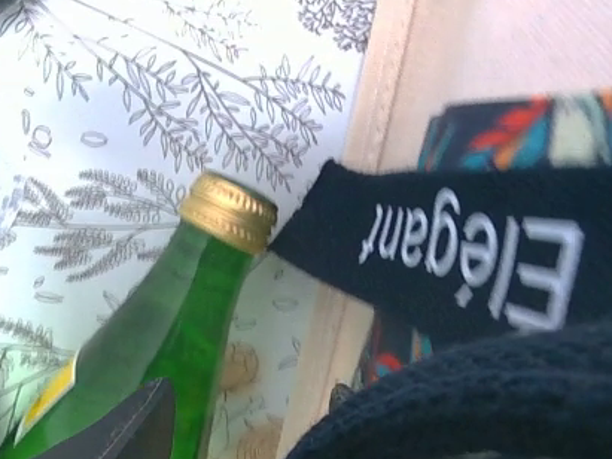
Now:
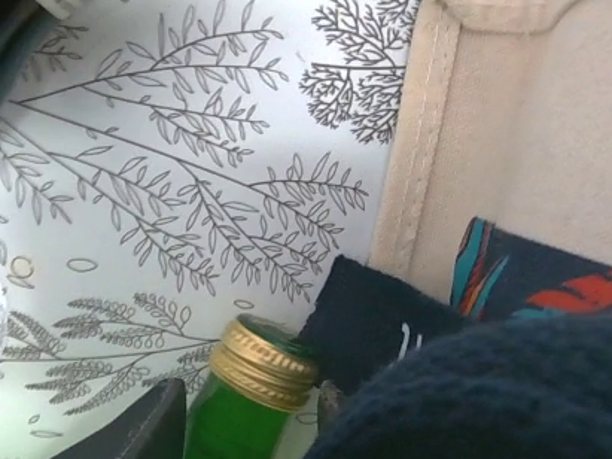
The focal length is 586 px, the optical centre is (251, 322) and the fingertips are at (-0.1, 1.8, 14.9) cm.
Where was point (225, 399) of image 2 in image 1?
[193, 241]
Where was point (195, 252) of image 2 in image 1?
[193, 137]
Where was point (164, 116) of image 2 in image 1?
[175, 12]
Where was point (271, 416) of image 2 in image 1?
[235, 256]
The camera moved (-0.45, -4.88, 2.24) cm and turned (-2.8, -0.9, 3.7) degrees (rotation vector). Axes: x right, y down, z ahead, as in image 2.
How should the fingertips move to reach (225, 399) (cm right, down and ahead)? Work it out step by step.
In image 1: (193, 241)
Lens distortion: small
Corrected for the turn = (193, 241) rotated by (2.8, 0.9, -3.7) degrees = (196, 215)
Shift in y = 215 - 399 = -184 px
Pixels from centre = 215 - 322 = -107 px
Depth = (focal length * move down - pixels from centre * move ahead) / shift = (586 * (-4.88) - (-107) * 2.24) / (-184) = (-2859.68 - (-239.68)) / (-184) = -2620 / (-184) = 14.2 cm
Right of the camera = (x - centre x) * depth / focal length = (225 - 251) * 14.2 / 586 = -0.6 cm
Down from the camera = (y - centre y) * depth / focal length = (399 - 322) * 14.2 / 586 = 1.9 cm
From the fingertips = (right, down, depth) - fingertips = (-0.6, 1.9, 14.2) - (-0.1, 1.8, 14.9) = (-0.5, 0.1, -0.7) cm
Would the fingertips close on that exact spot? yes
